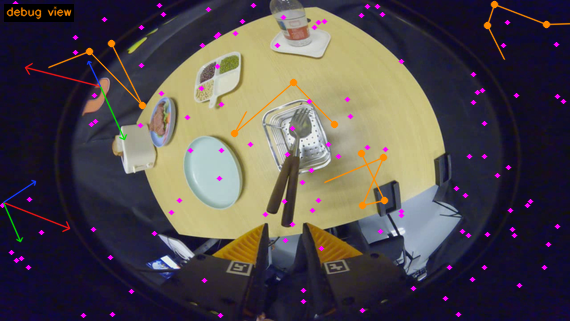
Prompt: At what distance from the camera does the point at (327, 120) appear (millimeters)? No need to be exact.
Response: 265

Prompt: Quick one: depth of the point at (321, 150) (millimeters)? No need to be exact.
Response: 273

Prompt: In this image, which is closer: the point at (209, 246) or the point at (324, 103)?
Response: point at (324, 103)

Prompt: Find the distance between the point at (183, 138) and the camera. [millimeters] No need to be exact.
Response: 357

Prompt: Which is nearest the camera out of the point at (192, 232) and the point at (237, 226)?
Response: point at (237, 226)

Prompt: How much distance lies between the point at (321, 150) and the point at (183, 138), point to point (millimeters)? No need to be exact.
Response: 414

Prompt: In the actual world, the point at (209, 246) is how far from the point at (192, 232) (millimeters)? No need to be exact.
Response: 937

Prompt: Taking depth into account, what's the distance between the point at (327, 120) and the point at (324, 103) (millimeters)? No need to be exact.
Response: 40

